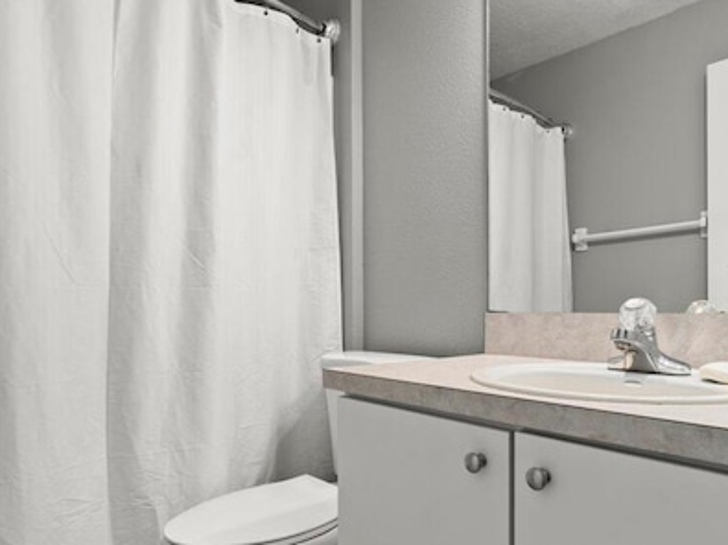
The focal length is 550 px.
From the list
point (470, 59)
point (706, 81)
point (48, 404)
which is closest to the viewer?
point (706, 81)

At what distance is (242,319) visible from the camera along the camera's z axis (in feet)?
5.47

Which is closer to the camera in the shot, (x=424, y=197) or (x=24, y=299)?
(x=24, y=299)

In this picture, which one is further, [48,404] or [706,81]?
[48,404]

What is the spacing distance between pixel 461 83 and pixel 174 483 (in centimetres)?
139

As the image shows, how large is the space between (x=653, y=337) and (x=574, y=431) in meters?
0.43

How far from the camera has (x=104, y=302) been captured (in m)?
1.42

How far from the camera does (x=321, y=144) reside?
1.89 meters

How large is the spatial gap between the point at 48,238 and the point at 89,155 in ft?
0.77

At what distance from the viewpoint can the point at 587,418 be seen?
677 mm

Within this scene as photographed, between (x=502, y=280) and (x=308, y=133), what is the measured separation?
33.5 inches

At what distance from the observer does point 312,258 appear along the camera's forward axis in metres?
1.84

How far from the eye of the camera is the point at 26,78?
1.35 meters

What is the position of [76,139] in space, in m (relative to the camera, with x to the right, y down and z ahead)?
(-0.71, -0.33, 1.41)

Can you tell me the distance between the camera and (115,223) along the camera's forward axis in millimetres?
1493

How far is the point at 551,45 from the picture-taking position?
139 cm

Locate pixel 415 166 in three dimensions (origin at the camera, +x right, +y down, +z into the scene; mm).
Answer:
(163, -327, 1726)

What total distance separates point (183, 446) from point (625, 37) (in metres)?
1.53

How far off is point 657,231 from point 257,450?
4.12 feet

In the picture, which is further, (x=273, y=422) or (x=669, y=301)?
(x=273, y=422)

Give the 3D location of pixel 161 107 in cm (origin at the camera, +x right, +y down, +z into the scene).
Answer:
(-55, -45, 155)

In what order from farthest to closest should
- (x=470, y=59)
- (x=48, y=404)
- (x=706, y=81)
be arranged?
(x=470, y=59)
(x=48, y=404)
(x=706, y=81)

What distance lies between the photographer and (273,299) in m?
1.74
